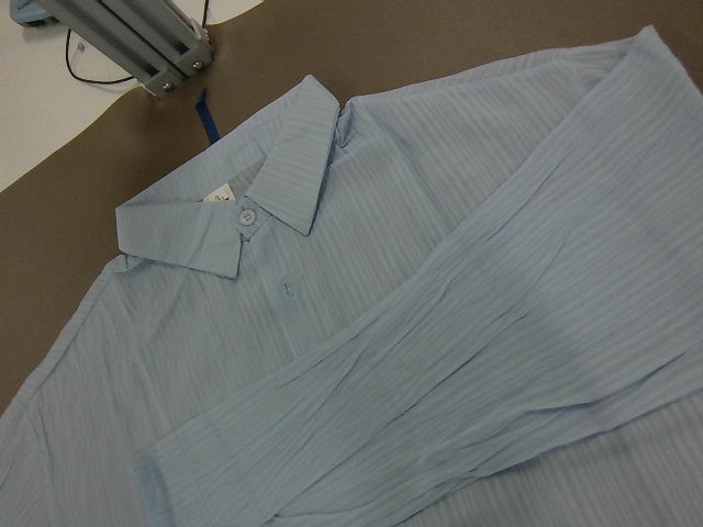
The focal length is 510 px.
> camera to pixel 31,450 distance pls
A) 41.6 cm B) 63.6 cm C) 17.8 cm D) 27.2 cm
A
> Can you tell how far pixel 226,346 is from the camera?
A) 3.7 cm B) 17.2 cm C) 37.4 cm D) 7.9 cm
C
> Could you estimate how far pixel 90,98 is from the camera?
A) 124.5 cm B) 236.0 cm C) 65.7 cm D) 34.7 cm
C
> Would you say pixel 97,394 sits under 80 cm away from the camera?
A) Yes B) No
A
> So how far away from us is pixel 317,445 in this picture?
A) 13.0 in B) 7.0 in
A
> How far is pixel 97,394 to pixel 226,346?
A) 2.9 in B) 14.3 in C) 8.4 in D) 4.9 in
D
